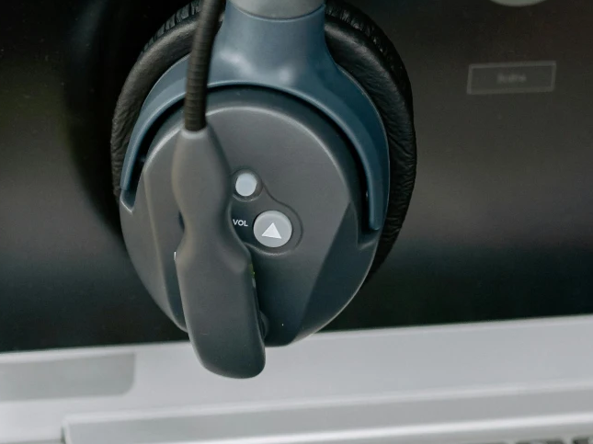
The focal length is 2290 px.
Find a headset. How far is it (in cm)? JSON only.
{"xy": [267, 37], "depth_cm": 56.6}
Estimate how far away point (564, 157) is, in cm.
65.9
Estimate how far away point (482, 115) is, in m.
0.65
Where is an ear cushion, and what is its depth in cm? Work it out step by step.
Position in the image: (343, 52)
Opposite edges: (133, 67), (412, 117)
Size in pixels = sqrt((412 - 133)^2 + (117 - 67)^2) = 283 px
True size ≈ 7.4 cm
Depth = focal length * true size / size in pixels = 2290 * 7.4 / 283 = 59.9 cm
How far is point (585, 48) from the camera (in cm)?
64.8
